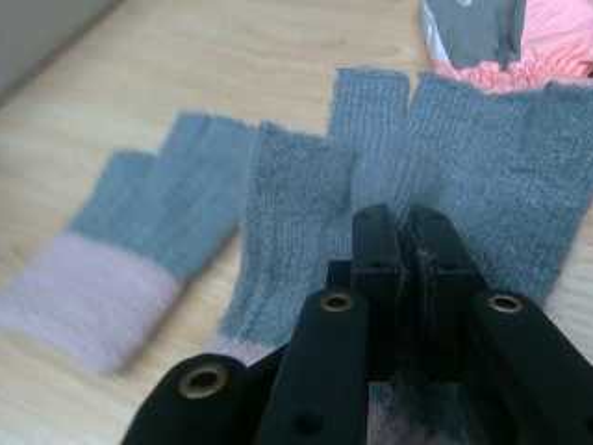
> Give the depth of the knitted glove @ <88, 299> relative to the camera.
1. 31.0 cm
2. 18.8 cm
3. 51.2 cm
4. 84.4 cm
2. 18.8 cm
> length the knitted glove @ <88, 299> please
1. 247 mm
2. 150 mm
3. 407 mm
2. 150 mm
